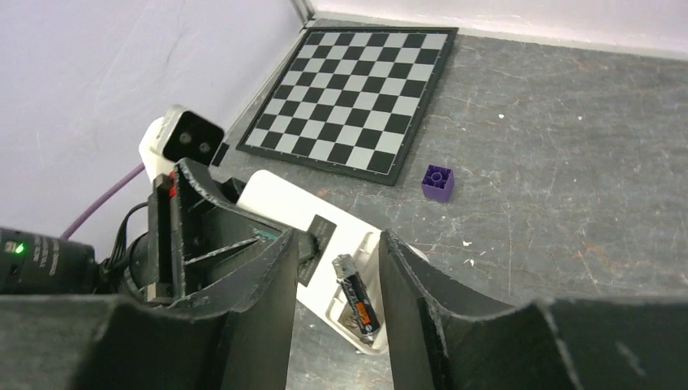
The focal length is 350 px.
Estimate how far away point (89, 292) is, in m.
0.236
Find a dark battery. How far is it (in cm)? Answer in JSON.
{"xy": [350, 280], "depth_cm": 16.3}
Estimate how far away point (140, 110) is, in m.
0.629
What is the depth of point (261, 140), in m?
0.629
